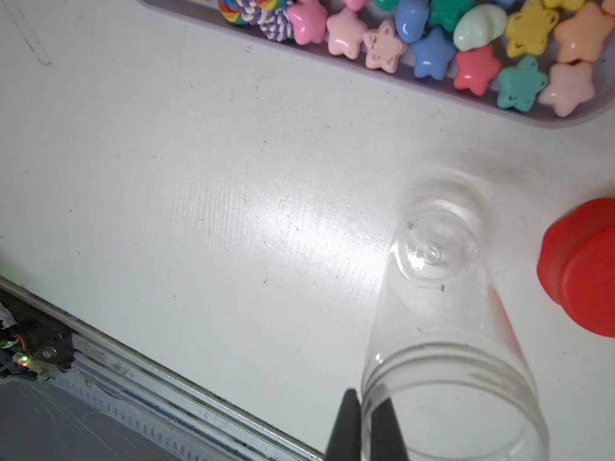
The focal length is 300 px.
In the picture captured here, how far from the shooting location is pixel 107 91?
0.853 feet

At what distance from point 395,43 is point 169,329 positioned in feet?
1.046

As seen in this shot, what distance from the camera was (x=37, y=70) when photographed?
0.282m

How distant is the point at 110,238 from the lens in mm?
318

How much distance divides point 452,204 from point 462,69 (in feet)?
0.238

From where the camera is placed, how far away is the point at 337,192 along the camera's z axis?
0.681ft

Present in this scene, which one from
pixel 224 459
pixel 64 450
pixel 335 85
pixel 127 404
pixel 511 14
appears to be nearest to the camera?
pixel 511 14

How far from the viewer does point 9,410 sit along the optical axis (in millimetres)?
543

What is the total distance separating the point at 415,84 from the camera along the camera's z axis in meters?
0.161

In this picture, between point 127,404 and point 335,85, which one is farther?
point 127,404

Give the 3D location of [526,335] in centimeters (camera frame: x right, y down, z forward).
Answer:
(15.3, 6.9, 18.3)

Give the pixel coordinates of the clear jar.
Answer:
[444, 326]

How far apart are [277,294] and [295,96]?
0.482 ft

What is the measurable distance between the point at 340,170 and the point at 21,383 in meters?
0.564

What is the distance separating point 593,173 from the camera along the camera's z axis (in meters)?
0.141

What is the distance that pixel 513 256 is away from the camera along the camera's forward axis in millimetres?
171

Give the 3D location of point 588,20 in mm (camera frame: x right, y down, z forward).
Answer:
(129, -90, 117)

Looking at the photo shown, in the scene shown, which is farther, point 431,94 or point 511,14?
point 431,94
